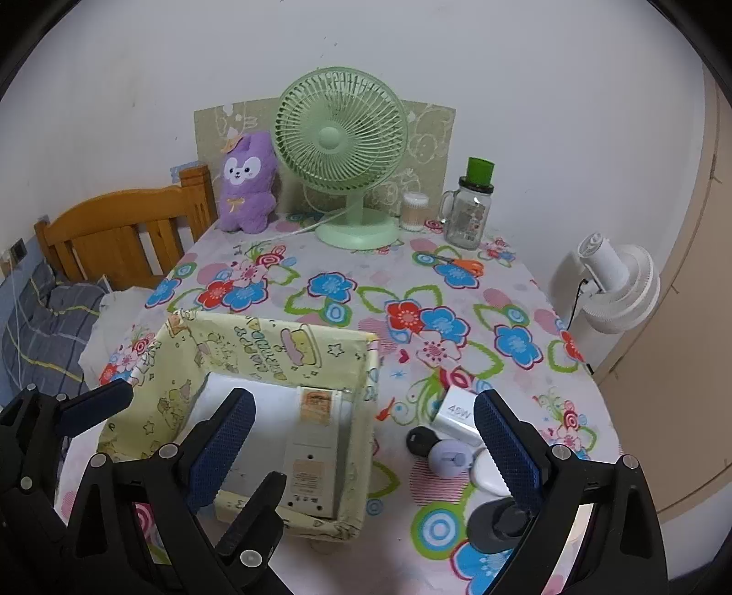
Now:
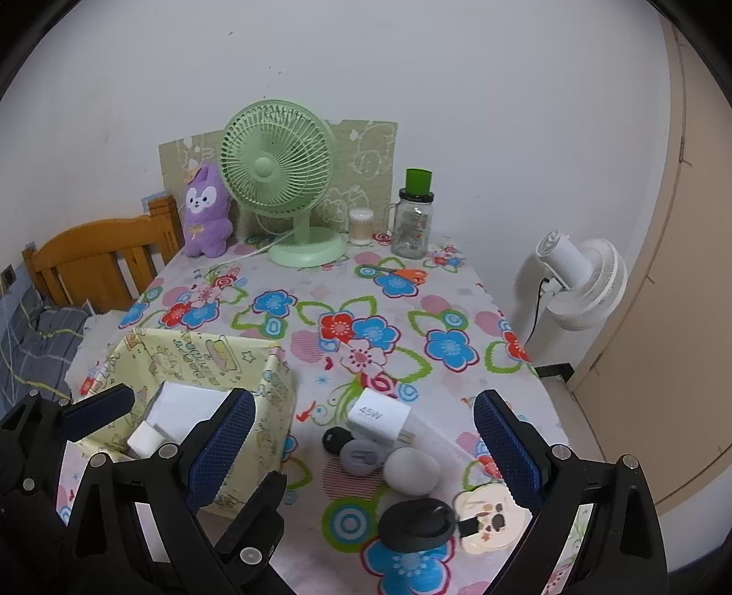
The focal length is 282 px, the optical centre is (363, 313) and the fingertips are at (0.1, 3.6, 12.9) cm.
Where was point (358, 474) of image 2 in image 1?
[446, 477]
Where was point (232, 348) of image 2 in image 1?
[317, 339]
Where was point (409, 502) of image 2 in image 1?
[493, 502]
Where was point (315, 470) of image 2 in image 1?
[401, 475]
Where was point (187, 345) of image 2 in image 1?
[253, 334]
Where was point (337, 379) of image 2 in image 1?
[414, 374]
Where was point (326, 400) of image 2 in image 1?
[406, 397]
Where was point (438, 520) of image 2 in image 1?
[522, 518]
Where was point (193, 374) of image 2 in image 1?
[253, 367]
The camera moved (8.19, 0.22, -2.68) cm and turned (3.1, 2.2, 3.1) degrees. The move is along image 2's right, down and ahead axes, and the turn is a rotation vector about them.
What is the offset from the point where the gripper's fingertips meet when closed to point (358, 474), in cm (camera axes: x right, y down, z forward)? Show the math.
Same point in image 1: (446, 477)
Lens distortion: too large to triangulate
Depth ≈ 24.1 cm
Right of the camera ≈ -0.5 cm
Down from the camera ≈ 15.6 cm
From the fingertips = (right, down, depth) − fingertips = (-0.5, 15.6, 24.1) − (0.1, 3.6, 12.9) = (-0.6, 12.0, 11.2) cm
Between the fingers? no
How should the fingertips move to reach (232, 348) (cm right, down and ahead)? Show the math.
Same point in image 1: (317, 339)
Lens distortion: too large to triangulate
Depth ≈ 25.1 cm
Right of the camera ≈ -12.7 cm
Down from the camera ≈ 3.4 cm
From the fingertips = (right, down, depth) − fingertips = (-12.7, 3.4, 25.1) − (0.1, 3.6, 12.9) = (-12.8, -0.2, 12.2) cm
Between the fingers? no
